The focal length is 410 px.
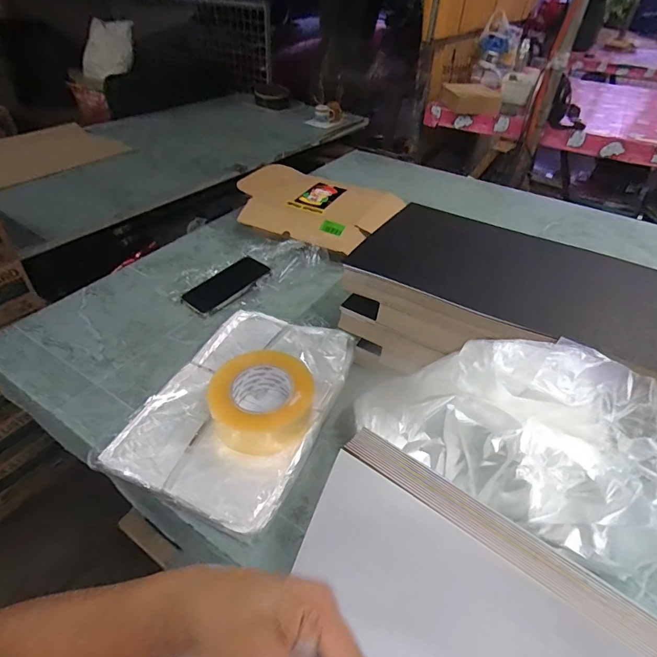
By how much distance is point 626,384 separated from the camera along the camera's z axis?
1.300 feet

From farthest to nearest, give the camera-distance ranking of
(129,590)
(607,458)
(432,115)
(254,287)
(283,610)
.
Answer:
(432,115) → (254,287) → (607,458) → (129,590) → (283,610)

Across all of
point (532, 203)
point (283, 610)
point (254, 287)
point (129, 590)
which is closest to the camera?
point (283, 610)

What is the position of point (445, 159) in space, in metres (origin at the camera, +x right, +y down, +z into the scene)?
(0.704, -1.025, 2.464)

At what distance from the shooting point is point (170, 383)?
0.599 metres

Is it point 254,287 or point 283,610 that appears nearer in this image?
point 283,610

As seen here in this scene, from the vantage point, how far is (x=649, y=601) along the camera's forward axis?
42.1cm

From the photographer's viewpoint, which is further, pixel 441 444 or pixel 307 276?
pixel 307 276

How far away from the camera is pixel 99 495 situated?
58.91 inches

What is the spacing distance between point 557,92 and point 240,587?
89.07 inches

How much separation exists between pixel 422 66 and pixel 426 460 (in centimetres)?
231.0

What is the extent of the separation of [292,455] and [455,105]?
2.137 meters

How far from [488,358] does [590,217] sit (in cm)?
90.0

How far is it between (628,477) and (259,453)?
0.391m

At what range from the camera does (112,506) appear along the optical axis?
1525mm

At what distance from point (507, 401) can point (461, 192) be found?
0.970 metres

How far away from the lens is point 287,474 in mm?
491

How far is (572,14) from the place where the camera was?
1.611m

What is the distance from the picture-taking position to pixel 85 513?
148.2cm

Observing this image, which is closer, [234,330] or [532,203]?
[234,330]

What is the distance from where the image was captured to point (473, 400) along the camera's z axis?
1.498 feet

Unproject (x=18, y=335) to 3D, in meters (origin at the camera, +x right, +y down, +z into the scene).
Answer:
(-0.549, 0.012, 0.731)

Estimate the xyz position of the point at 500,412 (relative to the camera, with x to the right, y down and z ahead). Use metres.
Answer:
(0.183, 0.089, 0.435)
